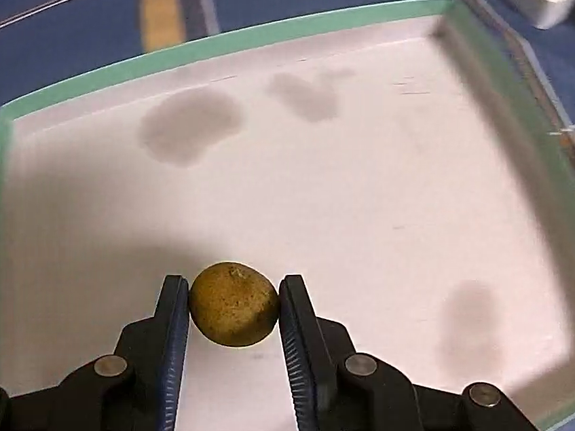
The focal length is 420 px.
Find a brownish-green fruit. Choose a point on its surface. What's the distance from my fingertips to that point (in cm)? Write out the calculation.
Where the fingertips would meet: at (232, 294), depth ≈ 12.9 cm
Brownish-green fruit: at (234, 303), depth ≈ 10.8 cm
Forward = object depth - fingertip depth = 10.8 - 12.9 = -2.1 cm
Right of the fingertips ≈ 0.0 cm
Down from the fingertips ≈ -0.3 cm
Distance = √(forward² + right² + down²) = √((-2.1)² + 0.0² + (-0.3)²) = 2.1 cm
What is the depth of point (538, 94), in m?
0.199
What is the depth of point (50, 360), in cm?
17.6
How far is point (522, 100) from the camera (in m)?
0.174
